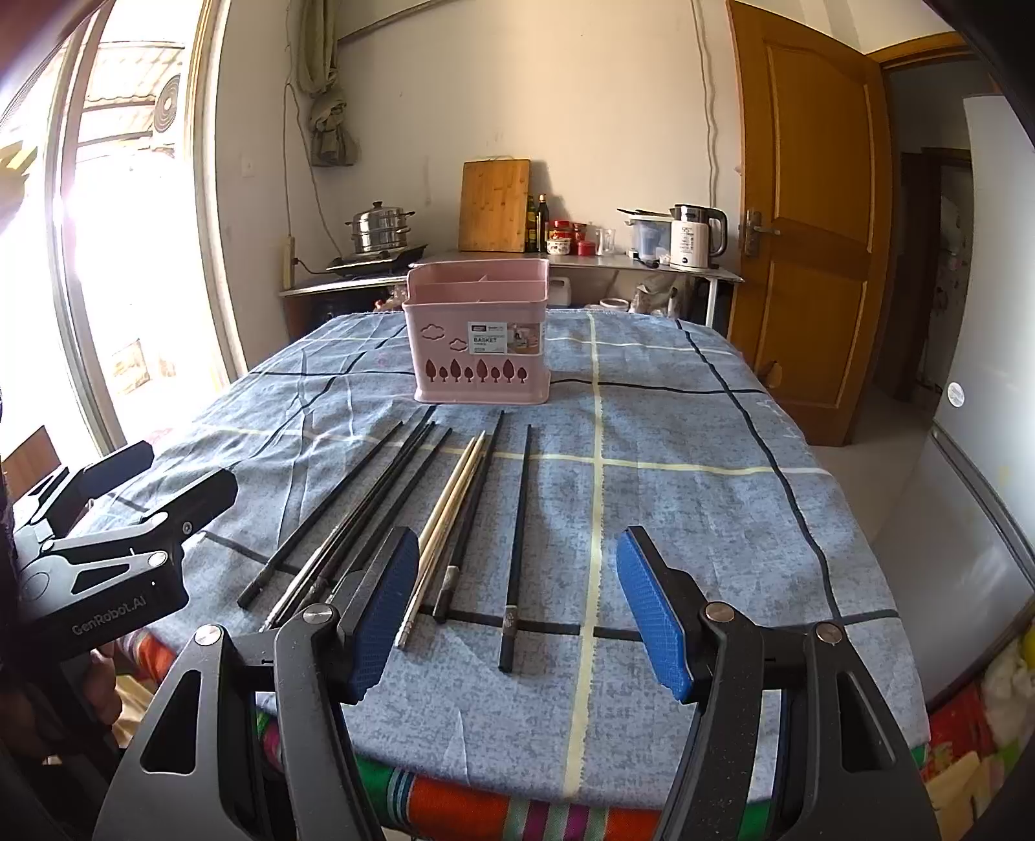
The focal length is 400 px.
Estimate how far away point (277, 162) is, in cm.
117.8
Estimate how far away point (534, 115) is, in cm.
134.5
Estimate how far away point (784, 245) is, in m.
1.133
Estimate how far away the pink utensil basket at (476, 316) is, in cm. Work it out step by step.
True span ≈ 14.1 cm
Edge pixels: (407, 332), (544, 331)
Span in pixels = sqrt((544 - 407)^2 + (332 - 331)^2) = 137 px
Depth = focal length * true span / span in pixels = 400 * 14.1 / 137 = 41.2 cm
